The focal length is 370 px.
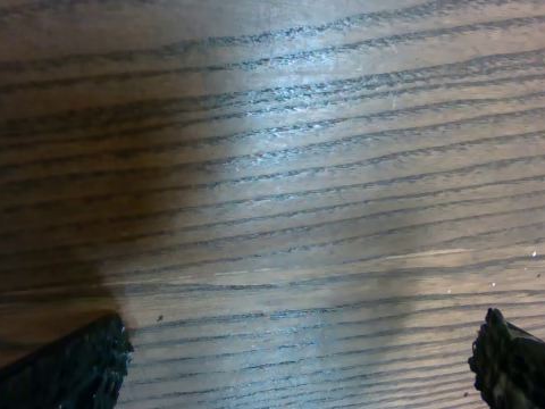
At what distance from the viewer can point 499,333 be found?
0.277 ft

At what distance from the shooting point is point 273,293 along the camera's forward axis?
0.356 ft

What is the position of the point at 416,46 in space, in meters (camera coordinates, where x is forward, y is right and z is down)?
(0.099, 0.040, -0.044)

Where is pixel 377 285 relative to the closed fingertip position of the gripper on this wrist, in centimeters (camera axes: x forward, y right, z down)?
(2.0, 2.5, -0.8)

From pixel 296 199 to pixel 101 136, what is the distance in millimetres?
51

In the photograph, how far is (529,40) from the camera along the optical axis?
106 millimetres

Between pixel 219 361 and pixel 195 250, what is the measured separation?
3.6 centimetres

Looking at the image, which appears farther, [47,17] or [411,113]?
[411,113]

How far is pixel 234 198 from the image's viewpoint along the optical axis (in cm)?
10.0

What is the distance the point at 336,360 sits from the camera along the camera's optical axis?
119 mm

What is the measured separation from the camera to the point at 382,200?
0.109 metres

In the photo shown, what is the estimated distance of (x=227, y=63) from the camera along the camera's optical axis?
0.092m

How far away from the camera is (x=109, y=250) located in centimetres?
9.7

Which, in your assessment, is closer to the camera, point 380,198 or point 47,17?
point 47,17

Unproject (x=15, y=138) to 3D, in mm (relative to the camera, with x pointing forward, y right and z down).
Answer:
(87, -57, -15)

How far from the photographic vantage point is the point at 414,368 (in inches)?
4.99

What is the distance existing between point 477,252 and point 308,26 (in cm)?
9.1

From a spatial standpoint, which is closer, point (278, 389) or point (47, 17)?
point (47, 17)

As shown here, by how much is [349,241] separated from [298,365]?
0.141 feet

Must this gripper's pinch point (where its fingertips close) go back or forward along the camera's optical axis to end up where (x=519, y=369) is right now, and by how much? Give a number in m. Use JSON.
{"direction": "back", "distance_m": 0.019}

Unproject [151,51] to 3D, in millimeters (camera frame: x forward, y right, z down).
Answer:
(88, -28, -35)

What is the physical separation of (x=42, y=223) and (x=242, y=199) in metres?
0.047

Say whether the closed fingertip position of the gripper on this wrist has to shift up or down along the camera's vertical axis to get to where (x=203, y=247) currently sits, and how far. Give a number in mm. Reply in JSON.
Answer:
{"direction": "up", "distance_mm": 23}

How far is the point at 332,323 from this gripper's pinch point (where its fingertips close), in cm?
2.3

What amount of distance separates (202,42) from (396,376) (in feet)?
0.399
